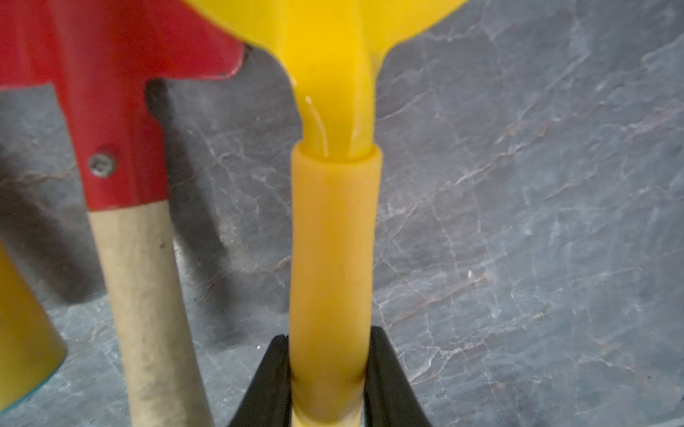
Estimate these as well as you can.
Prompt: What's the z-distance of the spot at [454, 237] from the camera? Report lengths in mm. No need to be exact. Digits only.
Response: 112

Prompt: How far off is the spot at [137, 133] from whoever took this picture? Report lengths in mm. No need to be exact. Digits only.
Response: 64

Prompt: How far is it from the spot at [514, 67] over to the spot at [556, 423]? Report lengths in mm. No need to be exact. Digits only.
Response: 225

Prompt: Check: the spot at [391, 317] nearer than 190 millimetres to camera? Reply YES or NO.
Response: YES

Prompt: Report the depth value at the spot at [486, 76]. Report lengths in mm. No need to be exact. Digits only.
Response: 86

